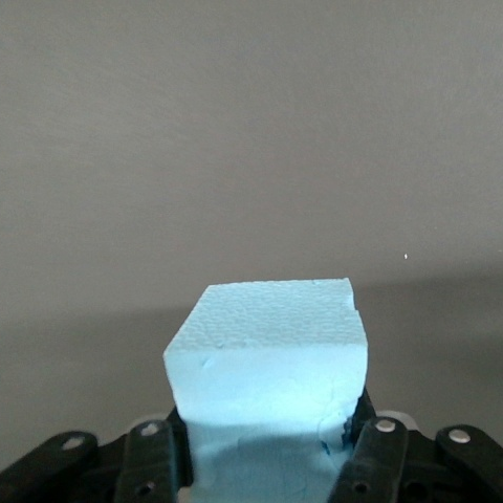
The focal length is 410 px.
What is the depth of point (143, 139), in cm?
30.4
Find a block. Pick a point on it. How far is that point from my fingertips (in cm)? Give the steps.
Where the fingertips would meet: pixel (280, 409), depth ≈ 16.4 cm
Block: pixel (266, 358), depth ≈ 11.3 cm
Forward = object depth − fingertip depth = 11.3 − 16.4 = -5.1 cm
Right of the fingertips ≈ -0.1 cm
Down from the fingertips ≈ -3.4 cm
Straight-line distance = √(forward² + right² + down²) = √((-5.1)² + (-0.1)² + (-3.4)²) = 6.1 cm
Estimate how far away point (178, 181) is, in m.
0.309
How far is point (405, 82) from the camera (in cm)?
29.4
